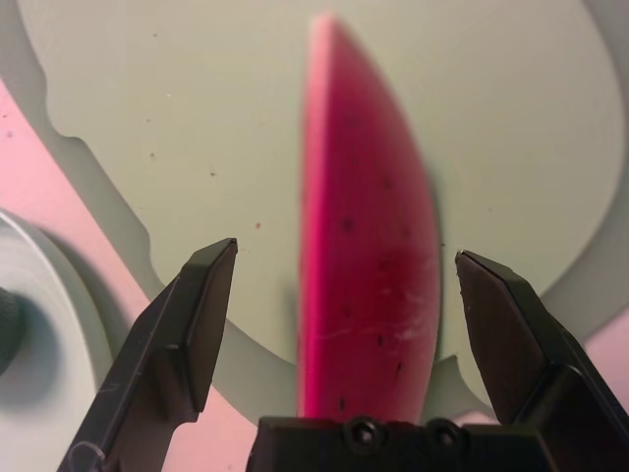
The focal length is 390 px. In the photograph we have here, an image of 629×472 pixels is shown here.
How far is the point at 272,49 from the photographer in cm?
14.3

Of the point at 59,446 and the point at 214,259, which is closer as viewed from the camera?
the point at 214,259

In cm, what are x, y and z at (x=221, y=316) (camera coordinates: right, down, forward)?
(-2.5, 2.1, 10.5)

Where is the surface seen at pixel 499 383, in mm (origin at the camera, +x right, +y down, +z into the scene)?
(45, 35, 93)

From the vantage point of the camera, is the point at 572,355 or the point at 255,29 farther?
the point at 255,29

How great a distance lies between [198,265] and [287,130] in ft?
0.220

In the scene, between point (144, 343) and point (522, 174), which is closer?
point (144, 343)

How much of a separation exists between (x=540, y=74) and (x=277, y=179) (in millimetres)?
90

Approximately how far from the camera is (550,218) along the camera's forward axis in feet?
0.380

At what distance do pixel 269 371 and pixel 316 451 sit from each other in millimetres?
104

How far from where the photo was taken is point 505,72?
4.59 inches

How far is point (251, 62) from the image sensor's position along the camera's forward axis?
14.7cm

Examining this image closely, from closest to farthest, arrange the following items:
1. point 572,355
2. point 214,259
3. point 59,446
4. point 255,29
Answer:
point 572,355, point 214,259, point 255,29, point 59,446

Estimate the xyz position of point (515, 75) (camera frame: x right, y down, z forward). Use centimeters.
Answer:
(6.0, -4.9, 11.6)

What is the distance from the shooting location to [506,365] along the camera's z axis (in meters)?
0.091

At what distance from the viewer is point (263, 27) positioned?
14.4 cm

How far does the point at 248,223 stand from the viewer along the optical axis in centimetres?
15.3

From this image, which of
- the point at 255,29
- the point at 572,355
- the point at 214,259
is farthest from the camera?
the point at 255,29

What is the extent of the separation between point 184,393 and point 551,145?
0.119m

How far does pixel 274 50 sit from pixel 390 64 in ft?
0.143

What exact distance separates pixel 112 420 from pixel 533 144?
0.413ft

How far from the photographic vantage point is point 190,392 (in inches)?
3.25

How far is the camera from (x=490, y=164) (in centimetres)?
12.1
